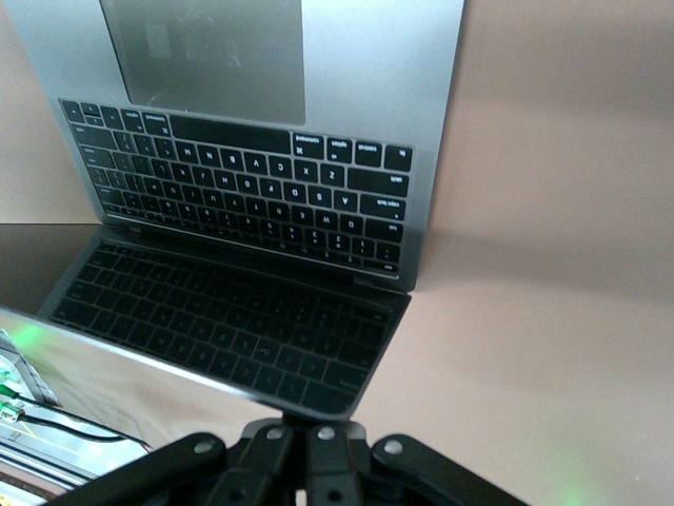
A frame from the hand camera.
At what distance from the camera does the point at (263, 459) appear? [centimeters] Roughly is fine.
about 11 cm
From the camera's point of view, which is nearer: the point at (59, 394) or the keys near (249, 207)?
the keys near (249, 207)
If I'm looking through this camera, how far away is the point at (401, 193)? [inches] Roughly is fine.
about 10 in
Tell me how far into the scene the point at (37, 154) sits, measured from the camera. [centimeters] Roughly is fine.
about 36 cm
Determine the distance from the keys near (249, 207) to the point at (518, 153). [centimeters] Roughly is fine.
about 19 cm
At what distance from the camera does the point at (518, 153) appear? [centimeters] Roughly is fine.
about 24 cm
